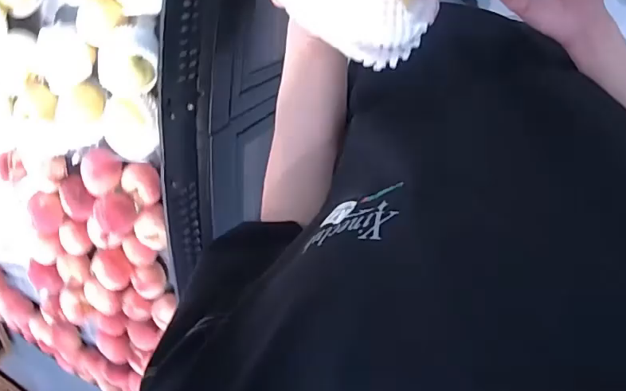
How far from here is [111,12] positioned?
66.8 centimetres

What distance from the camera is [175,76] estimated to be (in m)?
0.736

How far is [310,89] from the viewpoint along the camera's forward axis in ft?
1.367

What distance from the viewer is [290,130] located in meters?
0.437

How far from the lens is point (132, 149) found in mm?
772

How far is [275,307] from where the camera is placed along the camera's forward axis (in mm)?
268

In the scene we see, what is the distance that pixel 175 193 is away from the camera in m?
0.810

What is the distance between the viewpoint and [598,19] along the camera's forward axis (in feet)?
1.237
